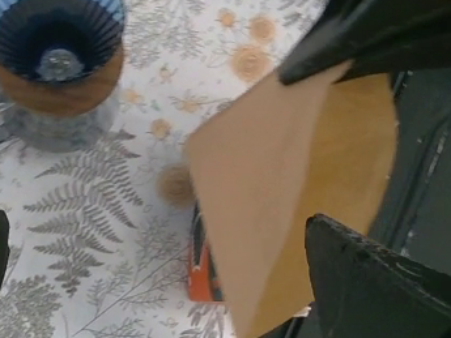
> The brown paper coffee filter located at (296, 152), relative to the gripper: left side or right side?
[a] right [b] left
[a] right
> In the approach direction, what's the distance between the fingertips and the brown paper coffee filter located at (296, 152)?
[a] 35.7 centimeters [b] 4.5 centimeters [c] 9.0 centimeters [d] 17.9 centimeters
[b] 4.5 centimeters
